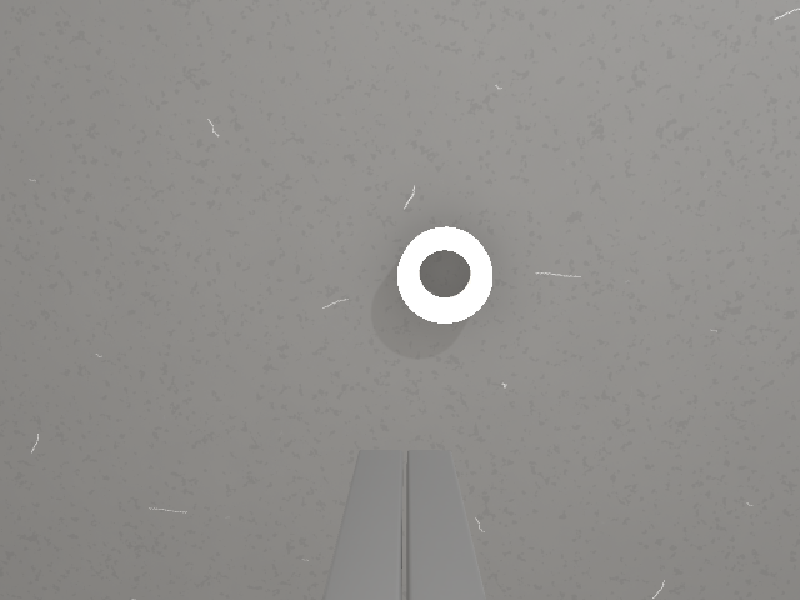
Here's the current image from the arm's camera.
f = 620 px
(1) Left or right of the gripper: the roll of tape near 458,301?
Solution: right
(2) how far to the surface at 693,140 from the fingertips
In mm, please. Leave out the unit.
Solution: 317
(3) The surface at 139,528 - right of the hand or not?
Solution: No
